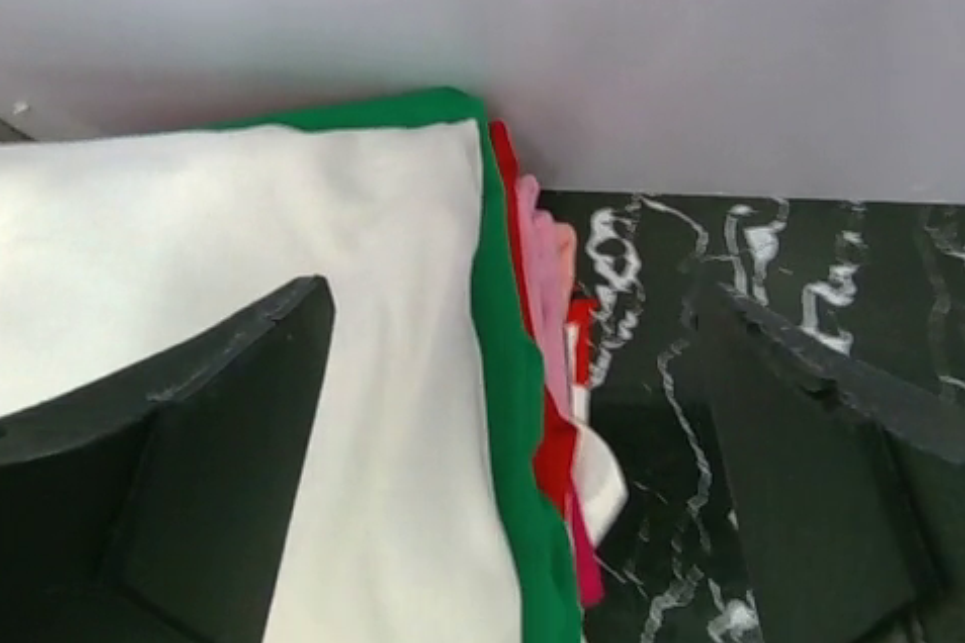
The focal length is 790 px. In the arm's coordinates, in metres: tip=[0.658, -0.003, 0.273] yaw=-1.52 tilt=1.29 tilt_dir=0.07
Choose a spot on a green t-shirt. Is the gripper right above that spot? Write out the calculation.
Green t-shirt: pixel (524, 522)
Where the gripper would land: (534, 406)
Gap right in the image: about -0.003 m
Gap up in the image: about -0.035 m
Image right, in the arm's axes = (cos(yaw), sin(yaw)) = (cos(-1.52), sin(-1.52)) = (0.051, -0.999)
Image up, in the arm's axes = (-sin(yaw), cos(yaw)) = (0.999, 0.051)
Move = gap right * image right + gap up * image up = -0.003 * (0.051, -0.999) + (-0.035) * (0.999, 0.051) = (-0.035, 0.001) m
New position = tip + move = (0.658, -0.003) + (-0.035, 0.001) = (0.623, -0.002) m
Distance to move = sqrt((-0.035)^2 + 0.001^2) = 0.035 m
Lined up (within 0.02 m)? 0.035 >= 0.02, so no
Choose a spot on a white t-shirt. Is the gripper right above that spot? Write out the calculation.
White t-shirt: pixel (136, 280)
Where the gripper would land: (534, 406)
Gap right in the image: about -0.122 m
Gap up in the image: about 0.034 m
Image right, in the arm's axes = (cos(yaw), sin(yaw)) = (cos(-1.52), sin(-1.52)) = (0.051, -0.999)
Image up, in the arm's axes = (-sin(yaw), cos(yaw)) = (0.999, 0.051)
Move = gap right * image right + gap up * image up = -0.122 * (0.051, -0.999) + 0.034 * (0.999, 0.051) = (0.028, 0.124) m
New position = tip + move = (0.658, -0.003) + (0.028, 0.124) = (0.686, 0.121) m
Distance to move = sqrt(0.028^2 + 0.124^2) = 0.127 m
Lined up (within 0.02 m)? 0.127 >= 0.02, so no
